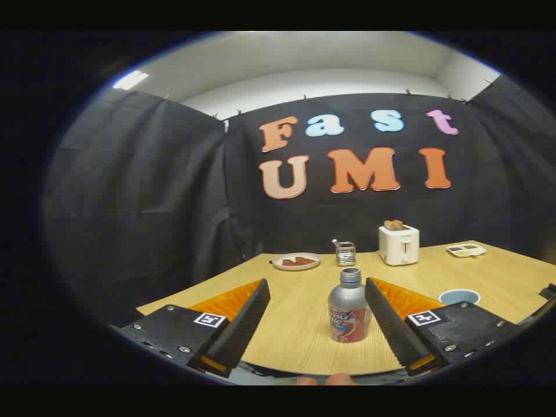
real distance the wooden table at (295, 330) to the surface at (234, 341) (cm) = 29.5
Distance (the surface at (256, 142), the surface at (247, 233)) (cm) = 57.6
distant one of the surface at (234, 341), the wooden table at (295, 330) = wooden table at (295, 330)
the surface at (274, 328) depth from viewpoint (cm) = 30.2
